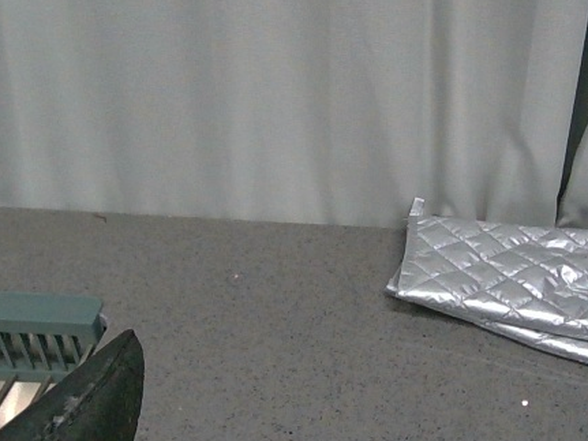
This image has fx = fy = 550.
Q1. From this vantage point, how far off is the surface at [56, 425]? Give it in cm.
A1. 7.2 cm.

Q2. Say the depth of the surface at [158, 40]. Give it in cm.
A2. Close to 57.3 cm.

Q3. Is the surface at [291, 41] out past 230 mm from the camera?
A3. Yes.

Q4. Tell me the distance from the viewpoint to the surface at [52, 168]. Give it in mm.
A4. That's 663 mm.

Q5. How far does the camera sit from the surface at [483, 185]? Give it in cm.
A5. It's roughly 62.7 cm from the lens.

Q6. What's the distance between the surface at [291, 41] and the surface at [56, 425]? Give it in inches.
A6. I'd say 20.9 in.

